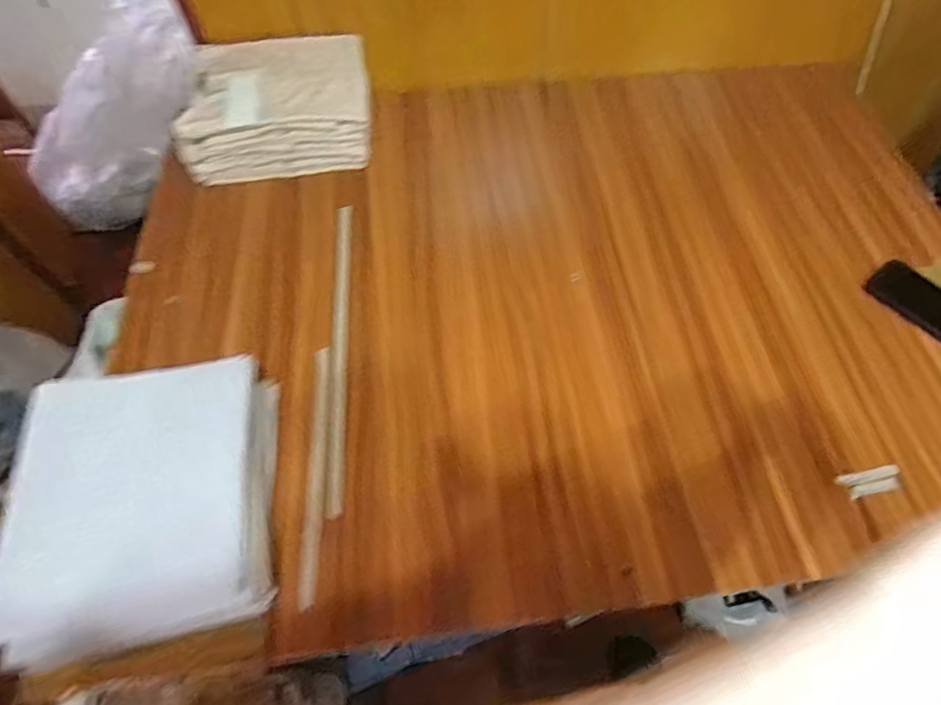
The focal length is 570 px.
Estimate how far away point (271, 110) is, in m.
0.843
